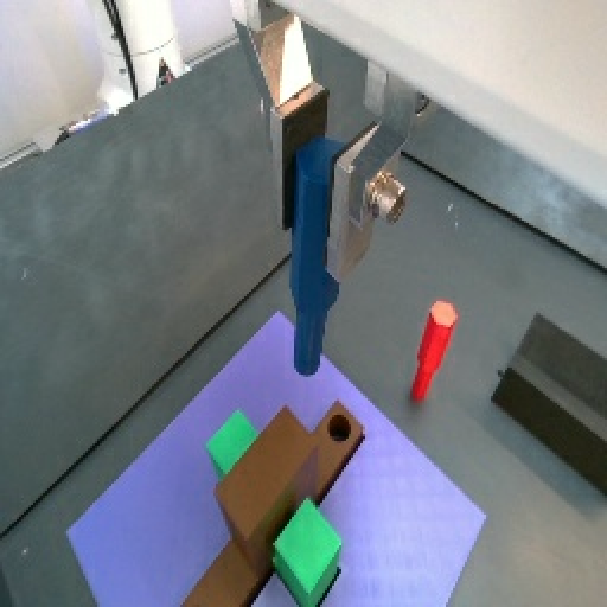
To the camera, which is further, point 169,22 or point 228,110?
point 169,22

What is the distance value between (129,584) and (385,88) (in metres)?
0.293

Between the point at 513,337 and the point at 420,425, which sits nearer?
the point at 420,425

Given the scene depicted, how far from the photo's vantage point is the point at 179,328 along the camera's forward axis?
41.9cm

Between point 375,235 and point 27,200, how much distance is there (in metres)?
0.408

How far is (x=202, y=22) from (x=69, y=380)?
79.4 cm

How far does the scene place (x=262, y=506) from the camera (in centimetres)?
21.3

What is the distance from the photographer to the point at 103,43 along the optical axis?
1.685 ft

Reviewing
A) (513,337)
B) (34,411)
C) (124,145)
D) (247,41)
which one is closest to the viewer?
(247,41)

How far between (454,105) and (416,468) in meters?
0.274

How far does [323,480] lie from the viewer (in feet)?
0.950

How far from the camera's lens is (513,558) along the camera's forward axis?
1.035 ft

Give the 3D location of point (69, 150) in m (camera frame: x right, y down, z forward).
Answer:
(-0.227, -0.117, 0.368)

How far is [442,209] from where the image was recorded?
552 millimetres

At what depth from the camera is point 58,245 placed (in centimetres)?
36.0

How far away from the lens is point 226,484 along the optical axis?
0.219 meters

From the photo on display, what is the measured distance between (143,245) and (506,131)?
1.292ft

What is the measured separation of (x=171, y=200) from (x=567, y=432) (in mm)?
438

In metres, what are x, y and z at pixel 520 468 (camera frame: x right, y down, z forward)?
(0.216, 0.117, 0.354)

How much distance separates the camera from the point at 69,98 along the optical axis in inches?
31.40

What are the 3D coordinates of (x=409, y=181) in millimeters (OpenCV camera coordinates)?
(179, -149, 589)

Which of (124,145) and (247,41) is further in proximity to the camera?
(124,145)

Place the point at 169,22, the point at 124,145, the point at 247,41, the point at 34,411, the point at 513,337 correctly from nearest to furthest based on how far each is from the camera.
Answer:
the point at 247,41
the point at 34,411
the point at 124,145
the point at 513,337
the point at 169,22
